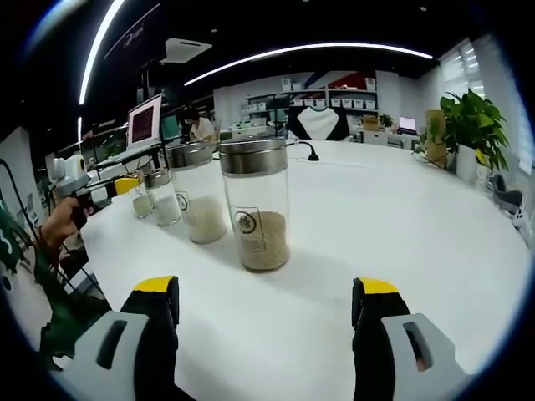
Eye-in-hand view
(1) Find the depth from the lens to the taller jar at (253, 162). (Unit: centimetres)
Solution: It's about 11.7 centimetres away.
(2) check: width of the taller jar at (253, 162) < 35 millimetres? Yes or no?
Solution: No
